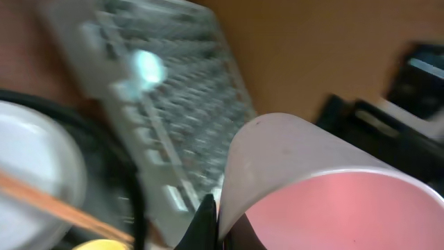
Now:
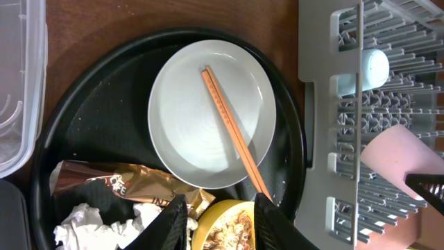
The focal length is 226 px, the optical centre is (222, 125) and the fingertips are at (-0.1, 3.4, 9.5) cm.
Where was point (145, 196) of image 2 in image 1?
out of view
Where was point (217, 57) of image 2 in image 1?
out of view
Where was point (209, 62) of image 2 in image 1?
out of view
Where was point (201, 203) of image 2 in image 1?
out of view
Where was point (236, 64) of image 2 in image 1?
out of view
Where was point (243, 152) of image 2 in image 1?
[53, 208]
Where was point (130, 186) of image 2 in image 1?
out of view
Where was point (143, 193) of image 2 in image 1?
out of view
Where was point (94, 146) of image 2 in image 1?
out of view
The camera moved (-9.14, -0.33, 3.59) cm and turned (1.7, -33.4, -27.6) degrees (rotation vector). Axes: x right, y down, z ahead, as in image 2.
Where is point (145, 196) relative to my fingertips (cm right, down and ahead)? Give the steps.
Same point in image 1: out of view, so can't triangulate
Depth by eye ≈ 23.5 cm
Right of the camera = (x - centre x) × depth / focal length = (145 - 222) × 23.5 / 226 = -8.0 cm
Down from the camera = (y - centre y) × depth / focal length = (196 - 125) × 23.5 / 226 = 7.4 cm
From the fingertips = (right, down, depth) - fingertips = (-8.0, 7.4, 23.5) - (-0.1, 3.4, 9.5) = (-7.9, 4.0, 14.0) cm
Would the fingertips close on that exact spot? no
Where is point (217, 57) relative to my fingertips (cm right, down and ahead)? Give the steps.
Same point in image 1: out of view, so can't triangulate
Depth by eye ≈ 29.6 cm
Right of the camera = (x - centre x) × depth / focal length = (217 - 222) × 29.6 / 226 = -0.7 cm
Down from the camera = (y - centre y) × depth / focal length = (57 - 125) × 29.6 / 226 = -8.9 cm
From the fingertips = (right, down, depth) - fingertips = (-0.7, -8.9, 29.6) - (-0.1, 3.4, 9.5) = (-0.6, -12.3, 20.1) cm
Would the fingertips close on that exact spot? no
